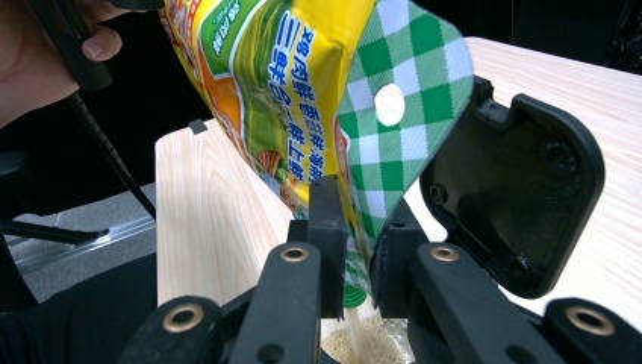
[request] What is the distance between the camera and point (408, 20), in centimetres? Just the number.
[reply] 6.2
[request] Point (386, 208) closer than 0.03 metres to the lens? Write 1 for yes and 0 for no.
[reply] 0
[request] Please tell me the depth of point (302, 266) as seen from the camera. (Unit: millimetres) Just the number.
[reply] 64
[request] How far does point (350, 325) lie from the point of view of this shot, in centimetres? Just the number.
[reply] 22.0
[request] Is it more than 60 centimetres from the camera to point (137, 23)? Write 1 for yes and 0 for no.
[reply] 1
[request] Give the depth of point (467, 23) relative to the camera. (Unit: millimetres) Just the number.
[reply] 1341
